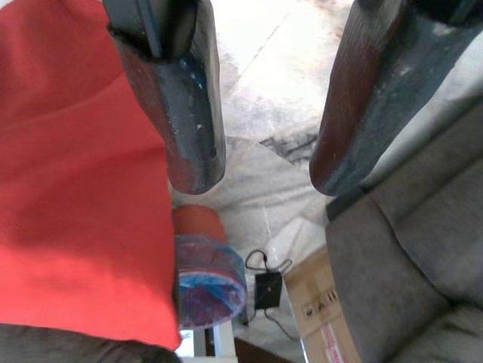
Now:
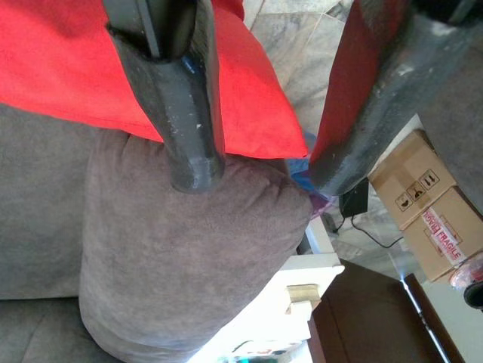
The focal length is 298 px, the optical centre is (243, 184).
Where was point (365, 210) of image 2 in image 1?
[277, 305]
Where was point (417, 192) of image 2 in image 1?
[321, 305]
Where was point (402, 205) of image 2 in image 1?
[307, 313]
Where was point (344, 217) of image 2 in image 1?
[256, 310]
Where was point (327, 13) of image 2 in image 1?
[259, 143]
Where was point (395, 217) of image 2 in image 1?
[299, 323]
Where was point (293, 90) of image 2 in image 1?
[222, 196]
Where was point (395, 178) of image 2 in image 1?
[305, 285]
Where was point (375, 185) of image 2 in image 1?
[288, 286]
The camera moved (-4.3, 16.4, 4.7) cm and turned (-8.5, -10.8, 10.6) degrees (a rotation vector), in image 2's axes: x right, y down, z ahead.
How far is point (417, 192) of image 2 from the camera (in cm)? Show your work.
In image 1: (321, 305)
Lens distortion: small
With the camera's turn undone = (321, 305) rotated by (8.5, 10.8, -10.6) degrees = (398, 241)
Parallax in y = 241 - 192 = 49 px
Pixels from centre = 241 - 184 = 57 px
Depth = (focal length × move down - pixels from centre × move ahead) / parallax = (298 × 16.4 - 57 × 4.7) / 49 = (4887.2 - 267.9) / 49 = 4619.3 / 49 = 94.3 cm
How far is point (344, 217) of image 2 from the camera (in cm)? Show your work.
In image 1: (256, 310)
Lens distortion: small
With the camera's turn undone = (256, 310) rotated by (8.5, 10.8, -10.6) degrees = (330, 254)
Parallax in y = 254 - 217 = 37 px
Pixels from centre = 254 - 184 = 70 px
Depth = (focal length × move down - pixels from centre × move ahead) / parallax = (298 × 16.4 - 70 × 4.7) / 37 = (4887.2 - 329) / 37 = 4558.2 / 37 = 123.2 cm
